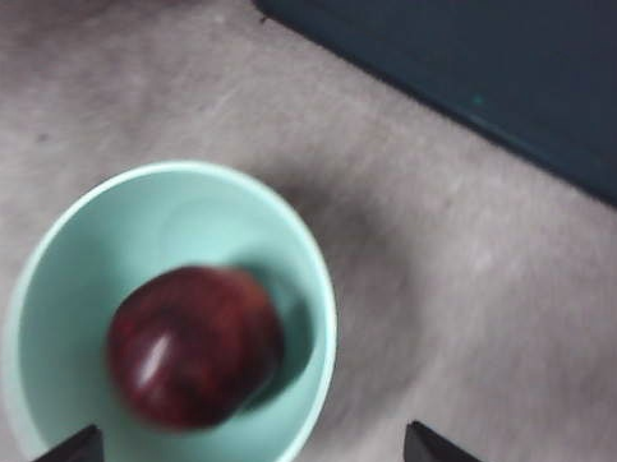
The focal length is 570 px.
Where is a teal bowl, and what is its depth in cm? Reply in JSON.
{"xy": [159, 217], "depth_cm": 21.3}
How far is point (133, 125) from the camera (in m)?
0.272
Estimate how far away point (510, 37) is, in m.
0.220
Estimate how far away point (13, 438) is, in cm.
27.0
